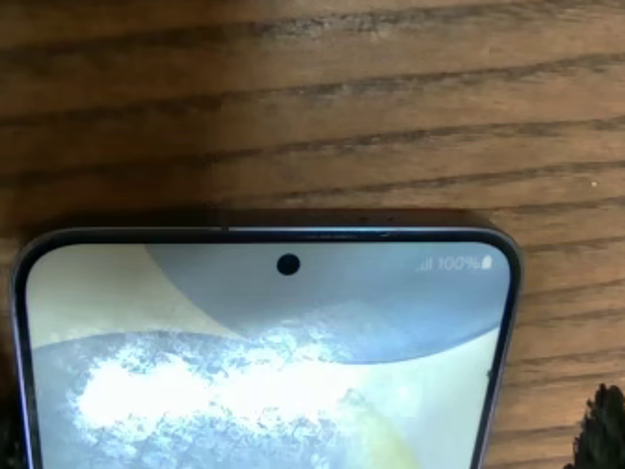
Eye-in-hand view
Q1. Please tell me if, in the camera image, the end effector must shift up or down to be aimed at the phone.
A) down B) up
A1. B

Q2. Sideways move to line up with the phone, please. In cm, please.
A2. left by 0.7 centimetres

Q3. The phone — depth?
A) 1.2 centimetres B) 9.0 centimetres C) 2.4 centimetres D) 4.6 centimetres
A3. B

